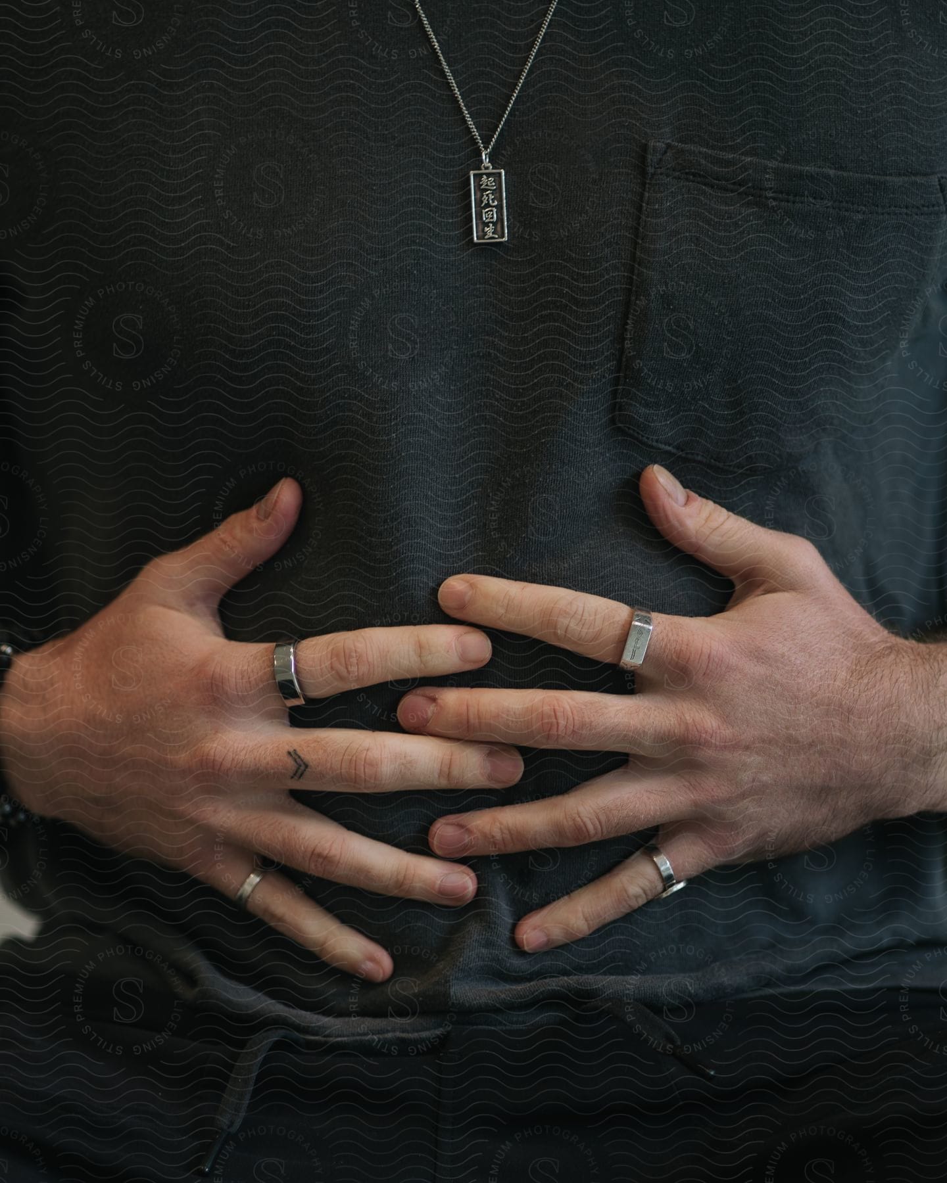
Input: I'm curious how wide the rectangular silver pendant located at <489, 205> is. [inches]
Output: 0.5 inches
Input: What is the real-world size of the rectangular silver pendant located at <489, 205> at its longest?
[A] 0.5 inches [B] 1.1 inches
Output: B
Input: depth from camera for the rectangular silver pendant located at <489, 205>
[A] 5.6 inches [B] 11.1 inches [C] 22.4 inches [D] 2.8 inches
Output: C
